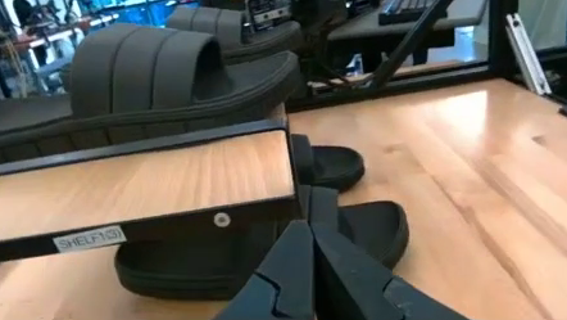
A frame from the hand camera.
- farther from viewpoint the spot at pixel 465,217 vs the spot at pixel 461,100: the spot at pixel 461,100
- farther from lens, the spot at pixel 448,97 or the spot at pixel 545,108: the spot at pixel 448,97
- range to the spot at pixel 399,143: 22.6 inches
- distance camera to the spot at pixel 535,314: 11.3 inches
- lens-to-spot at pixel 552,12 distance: 137.3 inches
